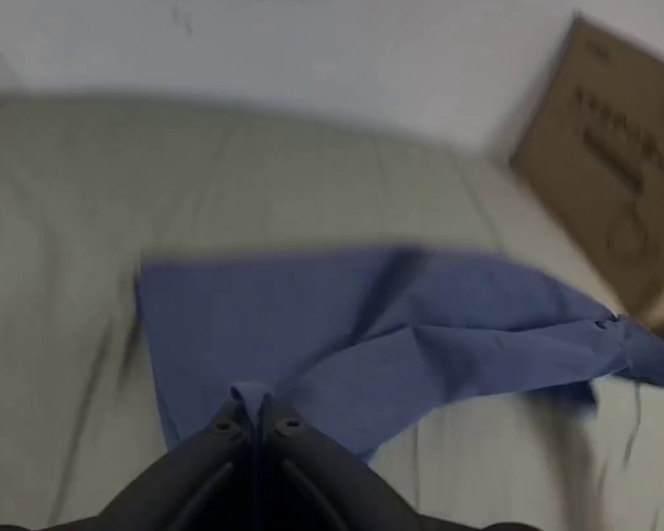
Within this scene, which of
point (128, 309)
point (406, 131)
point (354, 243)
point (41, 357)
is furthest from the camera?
point (406, 131)

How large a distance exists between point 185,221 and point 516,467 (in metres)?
0.443

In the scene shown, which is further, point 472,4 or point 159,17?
point 472,4

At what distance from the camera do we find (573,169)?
2.604 feet

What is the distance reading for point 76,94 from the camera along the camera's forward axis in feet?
1.859

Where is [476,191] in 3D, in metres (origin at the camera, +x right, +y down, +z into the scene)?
(0.307, -0.150, 0.735)

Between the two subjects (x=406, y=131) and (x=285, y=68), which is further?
(x=406, y=131)

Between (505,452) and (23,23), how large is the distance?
1.035 m

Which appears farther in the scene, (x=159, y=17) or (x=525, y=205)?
(x=525, y=205)

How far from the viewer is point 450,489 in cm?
27.2

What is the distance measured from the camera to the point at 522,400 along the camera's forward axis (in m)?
0.370

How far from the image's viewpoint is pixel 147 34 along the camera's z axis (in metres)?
0.565

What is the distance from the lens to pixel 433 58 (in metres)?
0.746

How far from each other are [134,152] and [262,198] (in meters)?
0.209

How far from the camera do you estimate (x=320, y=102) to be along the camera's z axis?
773 mm

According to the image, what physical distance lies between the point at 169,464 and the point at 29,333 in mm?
271

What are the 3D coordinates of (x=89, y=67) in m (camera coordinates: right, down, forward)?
(-0.479, -0.414, 0.570)

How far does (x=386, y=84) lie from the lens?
772 mm

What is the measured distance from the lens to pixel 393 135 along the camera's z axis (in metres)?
0.821

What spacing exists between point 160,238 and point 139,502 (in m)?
0.352

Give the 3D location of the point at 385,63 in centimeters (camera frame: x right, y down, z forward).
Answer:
(13.4, -43.9, 73.6)

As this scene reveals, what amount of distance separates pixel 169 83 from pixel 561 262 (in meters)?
0.868

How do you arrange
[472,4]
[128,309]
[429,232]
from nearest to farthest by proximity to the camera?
1. [128,309]
2. [429,232]
3. [472,4]
